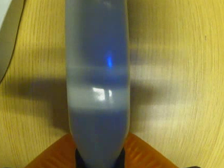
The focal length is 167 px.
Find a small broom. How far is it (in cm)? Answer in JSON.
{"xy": [97, 52], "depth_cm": 8.9}
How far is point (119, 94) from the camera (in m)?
0.092
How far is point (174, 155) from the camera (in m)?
0.150
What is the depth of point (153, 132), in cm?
14.9
